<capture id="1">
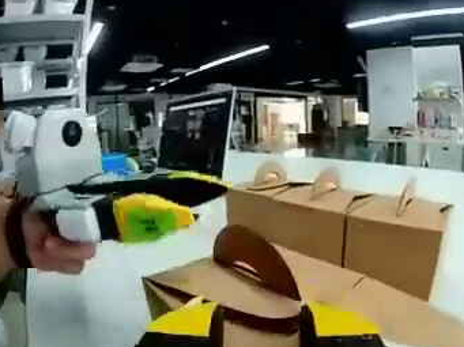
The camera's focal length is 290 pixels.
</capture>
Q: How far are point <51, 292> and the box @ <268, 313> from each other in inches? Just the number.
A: 11.2
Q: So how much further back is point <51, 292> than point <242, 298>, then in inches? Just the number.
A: 5.3
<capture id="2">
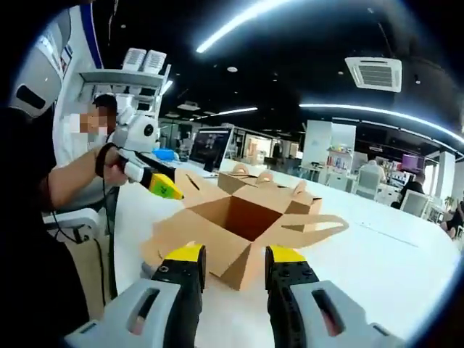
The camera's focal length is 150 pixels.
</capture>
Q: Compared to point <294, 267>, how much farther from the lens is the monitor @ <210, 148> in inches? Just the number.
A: 29.3
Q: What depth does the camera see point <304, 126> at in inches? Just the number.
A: 194.7
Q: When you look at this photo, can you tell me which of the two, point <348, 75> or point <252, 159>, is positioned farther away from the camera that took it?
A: point <252, 159>
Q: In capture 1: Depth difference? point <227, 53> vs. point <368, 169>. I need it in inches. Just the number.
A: 157.0
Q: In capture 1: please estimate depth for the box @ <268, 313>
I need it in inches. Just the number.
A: 4.7
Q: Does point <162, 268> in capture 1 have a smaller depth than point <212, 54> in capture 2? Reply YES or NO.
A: YES
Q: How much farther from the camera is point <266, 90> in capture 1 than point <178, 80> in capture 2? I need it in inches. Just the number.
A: 62.8
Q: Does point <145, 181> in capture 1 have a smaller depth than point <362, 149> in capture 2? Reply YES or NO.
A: YES
